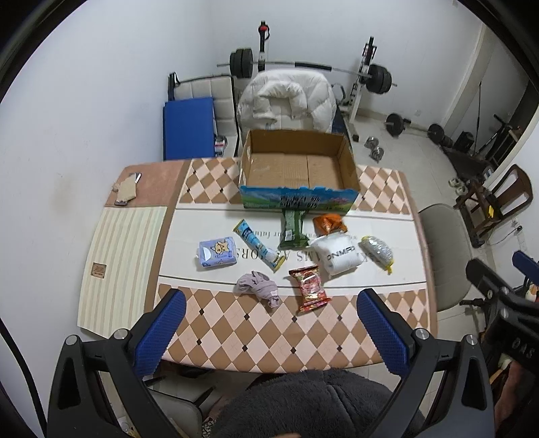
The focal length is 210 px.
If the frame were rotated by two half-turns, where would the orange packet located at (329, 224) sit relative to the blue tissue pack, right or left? right
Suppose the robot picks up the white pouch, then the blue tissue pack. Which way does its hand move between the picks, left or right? left
